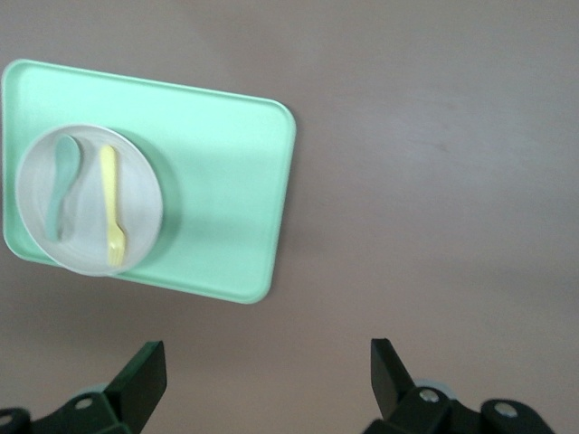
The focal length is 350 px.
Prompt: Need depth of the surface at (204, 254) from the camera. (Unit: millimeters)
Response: Close to 471 millimeters.

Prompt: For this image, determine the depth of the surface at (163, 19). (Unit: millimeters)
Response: About 419 millimeters from the camera.

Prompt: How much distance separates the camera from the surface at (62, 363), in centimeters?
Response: Roughly 52.8 centimeters.

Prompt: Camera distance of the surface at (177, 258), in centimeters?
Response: 47.6 centimeters from the camera.

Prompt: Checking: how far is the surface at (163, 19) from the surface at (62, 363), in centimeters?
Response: Around 51.3 centimeters, point to point.

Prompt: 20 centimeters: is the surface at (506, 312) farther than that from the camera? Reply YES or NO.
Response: YES

